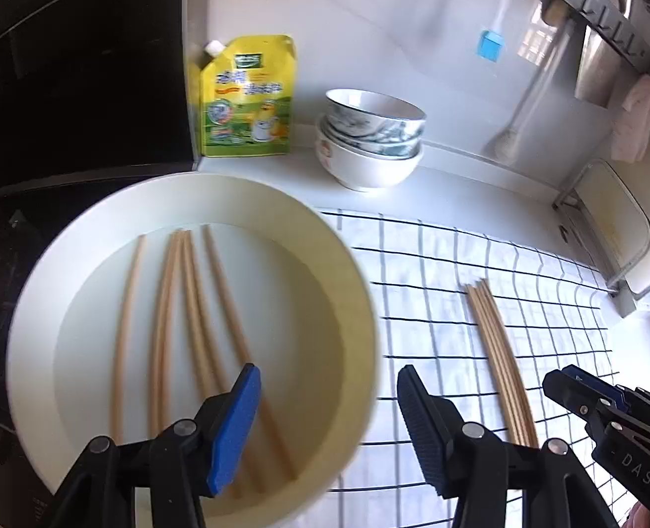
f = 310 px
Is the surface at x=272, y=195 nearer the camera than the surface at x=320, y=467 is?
Nope
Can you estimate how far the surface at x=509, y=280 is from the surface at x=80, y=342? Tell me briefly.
Approximately 48.3 centimeters.
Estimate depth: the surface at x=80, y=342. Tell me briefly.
Its depth is about 19.7 centimeters.
